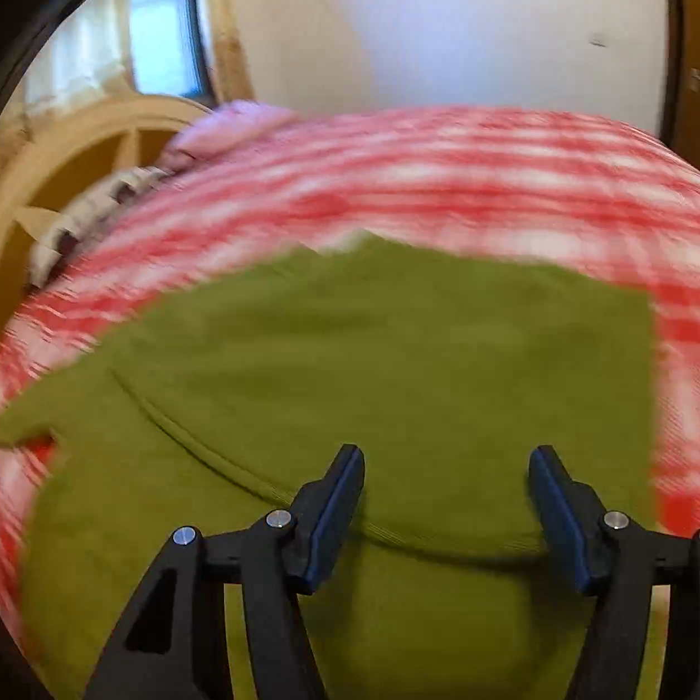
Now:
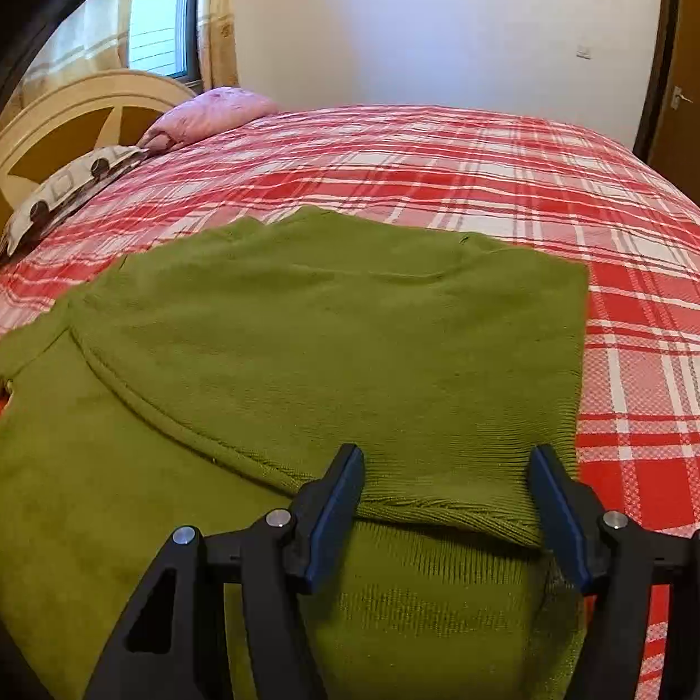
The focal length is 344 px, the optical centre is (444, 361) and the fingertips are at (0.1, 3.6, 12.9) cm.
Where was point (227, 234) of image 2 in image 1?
[280, 267]
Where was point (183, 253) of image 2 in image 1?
[236, 289]
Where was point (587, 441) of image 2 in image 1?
[655, 470]
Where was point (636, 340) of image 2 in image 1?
[695, 360]
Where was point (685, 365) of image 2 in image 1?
out of view
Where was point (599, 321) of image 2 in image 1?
[661, 344]
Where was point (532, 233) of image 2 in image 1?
[588, 249]
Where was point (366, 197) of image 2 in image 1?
[414, 214]
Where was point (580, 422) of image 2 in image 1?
[650, 453]
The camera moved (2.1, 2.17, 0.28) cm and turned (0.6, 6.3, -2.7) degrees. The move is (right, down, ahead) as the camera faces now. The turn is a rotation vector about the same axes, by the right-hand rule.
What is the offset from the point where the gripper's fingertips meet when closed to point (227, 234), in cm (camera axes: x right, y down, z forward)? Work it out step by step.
Same point in image 1: (280, 267)
Lens distortion: too large to triangulate
Estimated depth ≈ 23.2 cm
Right of the camera ≈ -18.3 cm
Down from the camera ≈ -10.7 cm
From the fingertips = (right, down, depth) − fingertips = (-18.3, -10.7, 23.2) − (0.1, 3.6, 12.9) = (-18.4, -14.3, 10.3) cm
If I closed now, would that point be between the fingertips? no
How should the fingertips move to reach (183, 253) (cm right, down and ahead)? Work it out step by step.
Same point in image 1: (236, 289)
Lens distortion: too large to triangulate
Estimated depth ≈ 21.4 cm
Right of the camera ≈ -21.8 cm
Down from the camera ≈ -9.0 cm
From the fingertips = (right, down, depth) − fingertips = (-21.8, -9.0, 21.4) − (0.1, 3.6, 12.9) = (-21.9, -12.6, 8.5) cm
If I closed now, would that point be between the fingertips? no
